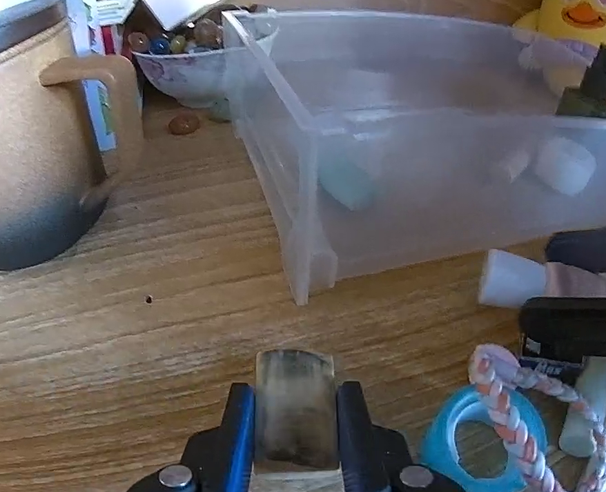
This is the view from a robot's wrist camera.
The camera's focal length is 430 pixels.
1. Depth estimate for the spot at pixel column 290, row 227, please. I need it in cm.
15.1 cm.
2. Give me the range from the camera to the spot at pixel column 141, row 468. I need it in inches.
4.6 in.
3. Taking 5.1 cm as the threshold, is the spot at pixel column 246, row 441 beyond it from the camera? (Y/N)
Y.
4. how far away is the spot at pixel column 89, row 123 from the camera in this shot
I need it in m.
0.169 m.
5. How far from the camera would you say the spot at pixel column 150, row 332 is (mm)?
156 mm.
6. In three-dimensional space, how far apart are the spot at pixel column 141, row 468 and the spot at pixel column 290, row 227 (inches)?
3.8 in.
